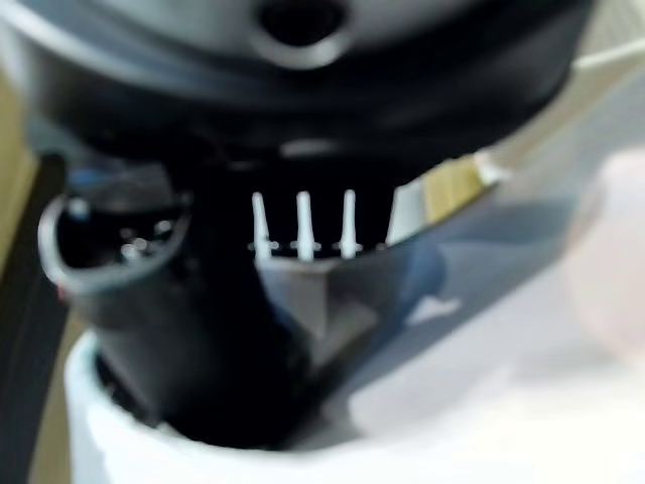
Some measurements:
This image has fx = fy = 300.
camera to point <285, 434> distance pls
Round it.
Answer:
8 centimetres
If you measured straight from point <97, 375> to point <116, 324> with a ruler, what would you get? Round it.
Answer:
3 centimetres
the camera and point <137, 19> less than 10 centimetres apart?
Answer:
yes
